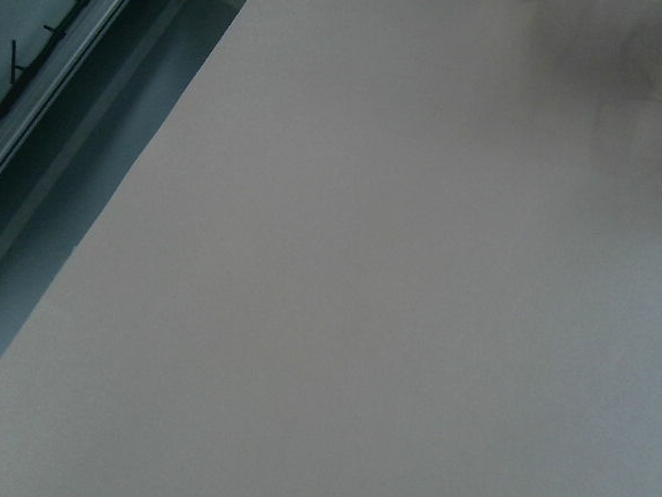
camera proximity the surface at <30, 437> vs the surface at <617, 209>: the surface at <30, 437>
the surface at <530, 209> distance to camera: 44.8 cm
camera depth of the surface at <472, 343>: 41.7 cm
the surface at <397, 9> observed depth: 46.9 cm
